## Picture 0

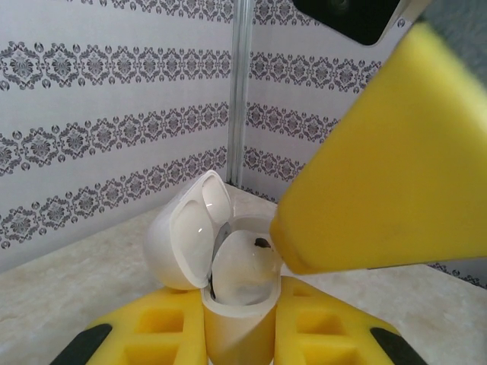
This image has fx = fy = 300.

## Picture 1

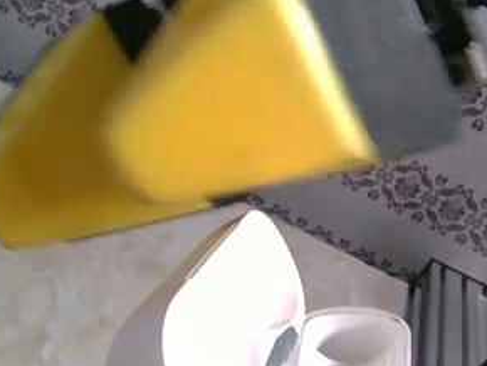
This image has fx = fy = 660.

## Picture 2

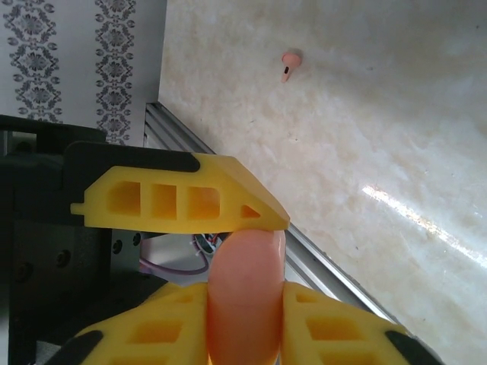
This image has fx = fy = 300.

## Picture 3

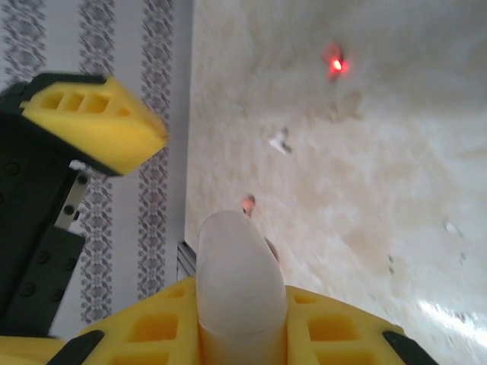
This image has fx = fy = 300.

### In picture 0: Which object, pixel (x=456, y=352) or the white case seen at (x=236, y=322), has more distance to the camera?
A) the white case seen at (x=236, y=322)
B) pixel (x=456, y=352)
B

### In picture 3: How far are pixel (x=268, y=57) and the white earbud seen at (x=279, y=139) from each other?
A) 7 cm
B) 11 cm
B

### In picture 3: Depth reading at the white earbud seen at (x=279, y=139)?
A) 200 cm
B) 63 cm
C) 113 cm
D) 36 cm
D

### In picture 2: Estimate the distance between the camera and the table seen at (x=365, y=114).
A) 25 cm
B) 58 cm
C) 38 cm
A

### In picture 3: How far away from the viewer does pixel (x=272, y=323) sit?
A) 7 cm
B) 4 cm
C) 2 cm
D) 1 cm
A

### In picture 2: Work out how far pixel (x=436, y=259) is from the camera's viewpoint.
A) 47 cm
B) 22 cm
B

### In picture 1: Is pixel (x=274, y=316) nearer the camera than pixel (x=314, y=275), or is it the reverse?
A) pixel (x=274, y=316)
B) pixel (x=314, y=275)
A

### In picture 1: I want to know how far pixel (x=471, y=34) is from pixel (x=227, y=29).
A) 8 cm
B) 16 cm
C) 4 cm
A

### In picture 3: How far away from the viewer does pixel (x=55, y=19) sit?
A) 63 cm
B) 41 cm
A

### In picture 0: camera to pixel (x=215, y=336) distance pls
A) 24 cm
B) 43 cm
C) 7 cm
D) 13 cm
C

